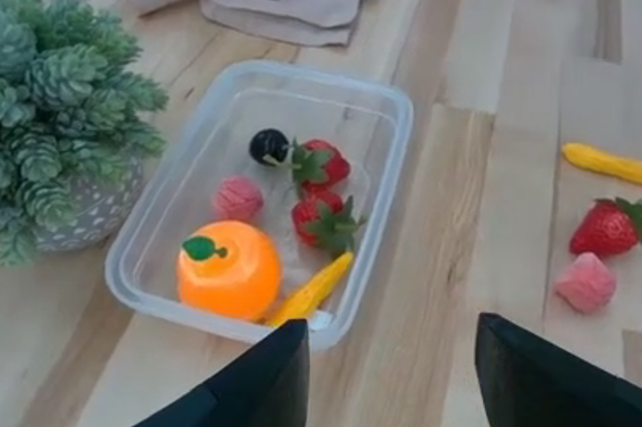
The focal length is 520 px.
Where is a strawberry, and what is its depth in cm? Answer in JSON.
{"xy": [617, 226], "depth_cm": 28.4}
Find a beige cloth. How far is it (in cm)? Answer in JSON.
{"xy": [285, 0], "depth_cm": 40.9}
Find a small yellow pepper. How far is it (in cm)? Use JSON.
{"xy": [582, 154], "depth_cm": 33.5}
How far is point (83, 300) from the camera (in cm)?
29.1
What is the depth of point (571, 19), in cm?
42.4
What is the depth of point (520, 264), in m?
0.303
